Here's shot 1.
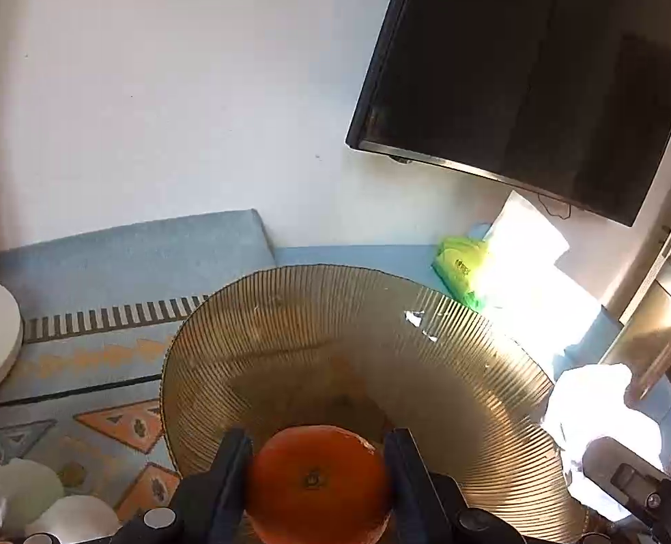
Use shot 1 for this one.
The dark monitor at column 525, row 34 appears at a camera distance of 0.359 m.
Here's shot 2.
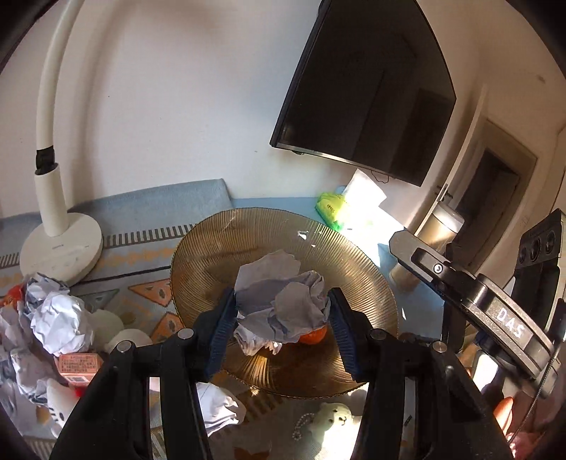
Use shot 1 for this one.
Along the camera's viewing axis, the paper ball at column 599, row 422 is 0.161 m out.
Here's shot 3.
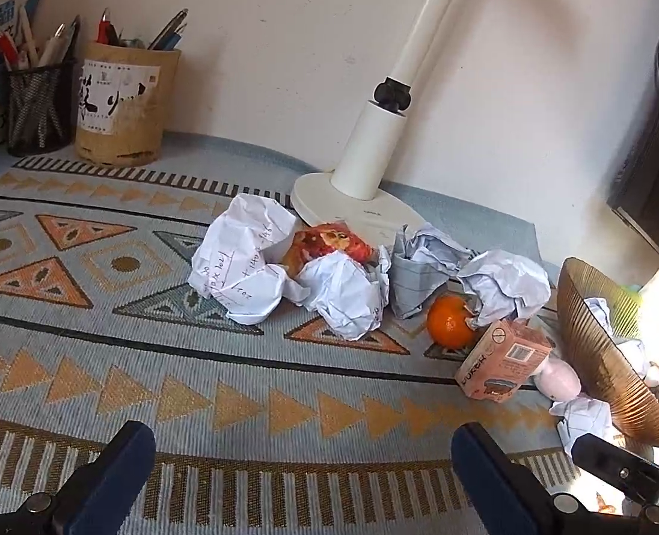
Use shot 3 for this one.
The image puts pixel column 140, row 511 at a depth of 0.103 m.
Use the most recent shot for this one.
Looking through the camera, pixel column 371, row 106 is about 0.333 m away.
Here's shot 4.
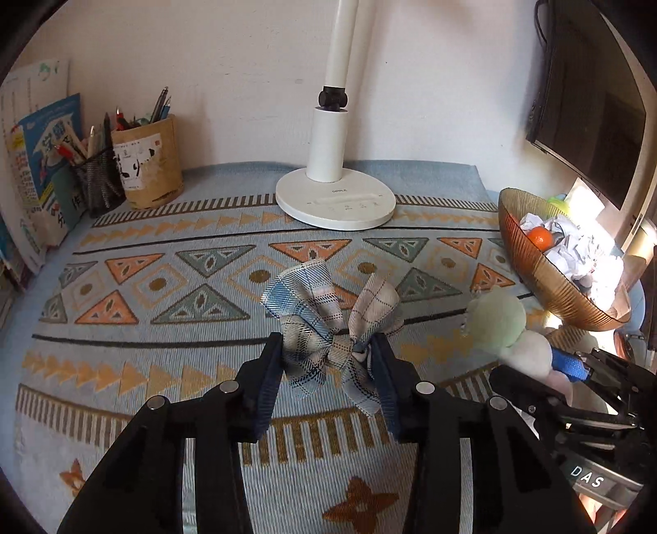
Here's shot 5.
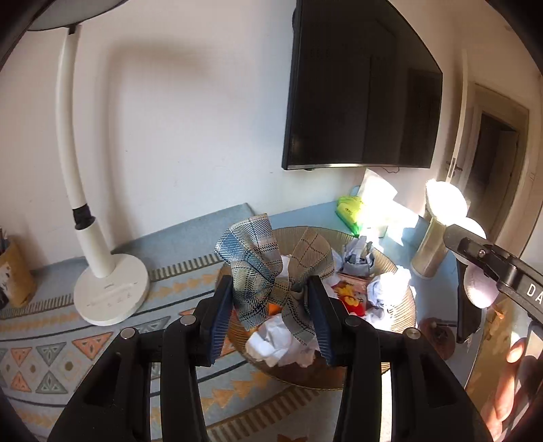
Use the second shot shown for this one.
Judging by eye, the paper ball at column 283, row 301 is 0.104 m from the camera.
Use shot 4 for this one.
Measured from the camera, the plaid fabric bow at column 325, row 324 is 0.116 m away.
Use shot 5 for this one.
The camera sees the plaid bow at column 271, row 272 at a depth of 0.116 m.
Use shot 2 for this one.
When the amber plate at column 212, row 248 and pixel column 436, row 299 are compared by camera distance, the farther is pixel column 436, row 299.
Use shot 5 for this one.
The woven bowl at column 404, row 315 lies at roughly 0.215 m from the camera.
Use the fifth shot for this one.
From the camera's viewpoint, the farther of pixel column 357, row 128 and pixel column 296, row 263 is pixel column 357, row 128.
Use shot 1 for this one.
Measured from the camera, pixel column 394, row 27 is 0.295 m away.
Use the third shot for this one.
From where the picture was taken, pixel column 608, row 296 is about 0.394 m away.
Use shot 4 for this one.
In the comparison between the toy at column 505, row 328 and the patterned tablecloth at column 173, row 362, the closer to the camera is the toy.
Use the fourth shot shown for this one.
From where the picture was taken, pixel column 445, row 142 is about 0.380 m away.
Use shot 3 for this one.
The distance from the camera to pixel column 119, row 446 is 0.076 m.
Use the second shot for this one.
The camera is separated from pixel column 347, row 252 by 0.322 m.
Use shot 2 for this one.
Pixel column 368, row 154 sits 0.478 m from the camera.
